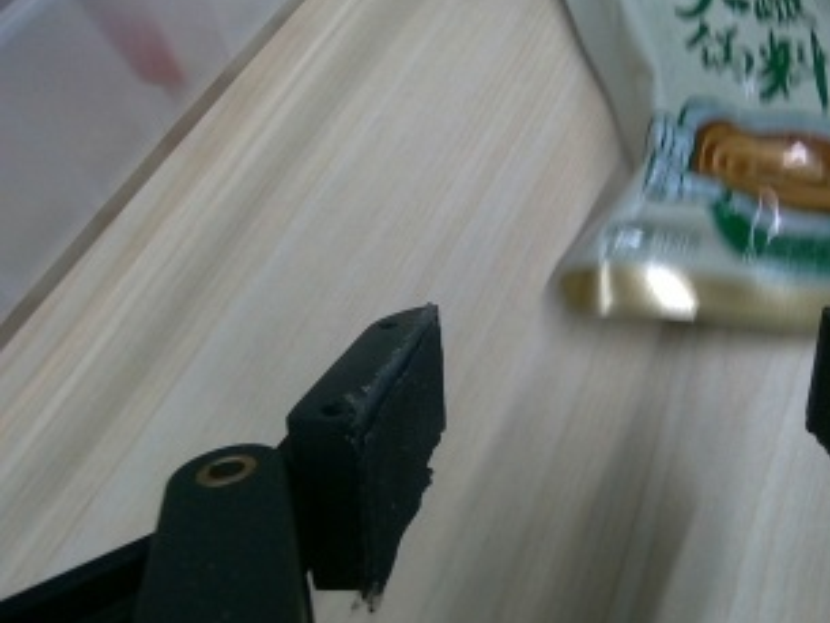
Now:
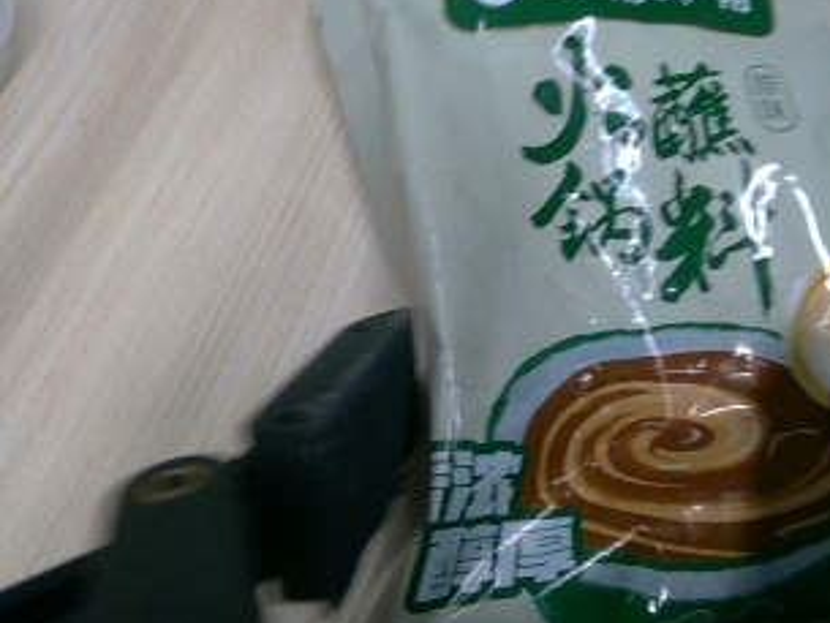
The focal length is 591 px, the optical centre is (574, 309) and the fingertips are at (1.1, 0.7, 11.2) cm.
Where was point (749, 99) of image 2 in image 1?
out of view
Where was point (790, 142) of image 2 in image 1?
out of view
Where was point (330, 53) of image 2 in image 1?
out of view
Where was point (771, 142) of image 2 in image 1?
[827, 23]
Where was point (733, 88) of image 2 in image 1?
out of view
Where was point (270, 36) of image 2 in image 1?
out of view
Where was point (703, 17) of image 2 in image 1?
out of view
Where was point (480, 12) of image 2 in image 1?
out of view
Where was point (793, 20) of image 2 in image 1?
out of view
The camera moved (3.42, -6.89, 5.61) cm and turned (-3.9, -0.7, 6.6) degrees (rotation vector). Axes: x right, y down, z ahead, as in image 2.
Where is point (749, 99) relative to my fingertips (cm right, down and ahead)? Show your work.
Match in image 1: out of view, so can't triangulate
Depth ≈ 12.0 cm
Right of the camera = (x − centre x) × depth ÷ focal length = (749 − 574) × 12.0 ÷ 591 = 3.6 cm
Down from the camera = (y − centre y) × depth ÷ focal length = (99 − 309) × 12.0 ÷ 591 = -4.3 cm
Offset = (right, down, depth) − fingertips = (3.6, -4.3, 12.0) − (1.1, 0.7, 11.2) = (2.5, -5.0, 0.8) cm
Between the fingers? no
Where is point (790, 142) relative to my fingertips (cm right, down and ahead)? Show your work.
Match in image 1: out of view, so can't triangulate
Depth ≈ 11.9 cm
Right of the camera = (x − centre x) × depth ÷ focal length = (790 − 574) × 11.9 ÷ 591 = 4.3 cm
Down from the camera = (y − centre y) × depth ÷ focal length = (142 − 309) × 11.9 ÷ 591 = -3.4 cm
Offset = (right, down, depth) − fingertips = (4.3, -3.4, 11.9) − (1.1, 0.7, 11.2) = (3.2, -4.1, 0.7) cm
Between the fingers? no
